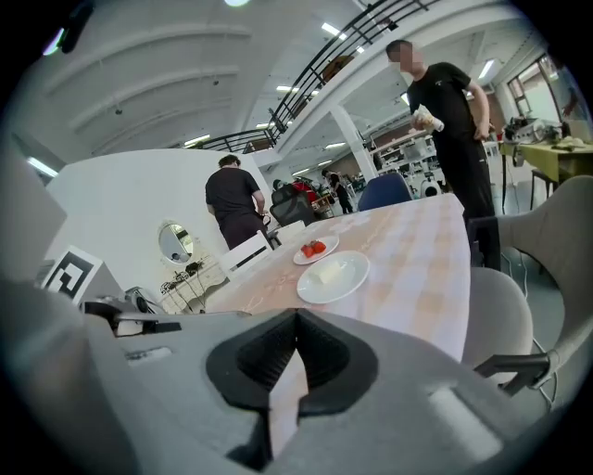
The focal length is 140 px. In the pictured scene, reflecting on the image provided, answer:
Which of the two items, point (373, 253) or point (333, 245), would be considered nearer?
point (373, 253)

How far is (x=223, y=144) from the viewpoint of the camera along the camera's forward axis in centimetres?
319.0

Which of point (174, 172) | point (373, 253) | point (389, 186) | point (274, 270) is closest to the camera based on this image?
point (373, 253)

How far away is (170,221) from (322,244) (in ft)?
6.472

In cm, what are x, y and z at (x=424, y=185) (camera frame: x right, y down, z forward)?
(181.8, -75.6, 153.9)

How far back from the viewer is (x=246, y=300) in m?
0.354

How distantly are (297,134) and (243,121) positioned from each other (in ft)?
6.802

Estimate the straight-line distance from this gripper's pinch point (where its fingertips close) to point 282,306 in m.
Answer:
0.177

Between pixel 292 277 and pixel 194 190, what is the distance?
6.469ft

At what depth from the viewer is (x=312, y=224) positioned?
81.4 centimetres

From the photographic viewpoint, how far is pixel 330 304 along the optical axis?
20.7cm

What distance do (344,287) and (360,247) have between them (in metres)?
0.130

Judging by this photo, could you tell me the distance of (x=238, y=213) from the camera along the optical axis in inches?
46.31

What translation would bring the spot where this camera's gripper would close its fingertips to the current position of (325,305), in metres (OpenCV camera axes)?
(0.051, 0.056, 0.104)

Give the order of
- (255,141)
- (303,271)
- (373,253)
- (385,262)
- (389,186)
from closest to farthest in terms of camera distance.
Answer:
1. (385,262)
2. (373,253)
3. (303,271)
4. (389,186)
5. (255,141)

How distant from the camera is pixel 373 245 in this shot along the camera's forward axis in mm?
293

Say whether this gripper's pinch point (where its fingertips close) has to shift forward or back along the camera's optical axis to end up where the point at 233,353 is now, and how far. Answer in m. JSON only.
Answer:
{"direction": "back", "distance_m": 0.059}

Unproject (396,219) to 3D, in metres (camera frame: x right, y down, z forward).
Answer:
(0.269, -0.050, 0.339)

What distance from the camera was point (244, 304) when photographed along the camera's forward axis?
0.334 metres

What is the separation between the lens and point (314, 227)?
0.705m

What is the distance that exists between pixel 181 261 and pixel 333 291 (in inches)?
85.42

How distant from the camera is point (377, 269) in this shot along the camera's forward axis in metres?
0.221

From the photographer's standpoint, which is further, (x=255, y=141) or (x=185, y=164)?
(x=255, y=141)

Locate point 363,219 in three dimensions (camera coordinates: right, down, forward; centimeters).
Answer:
(23.1, -6.5, 46.6)

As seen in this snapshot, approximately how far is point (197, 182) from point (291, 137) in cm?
282.2

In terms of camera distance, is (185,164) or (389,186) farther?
(185,164)

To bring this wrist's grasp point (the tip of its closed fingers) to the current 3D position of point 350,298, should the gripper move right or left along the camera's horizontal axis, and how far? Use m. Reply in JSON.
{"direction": "right", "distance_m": 0.088}
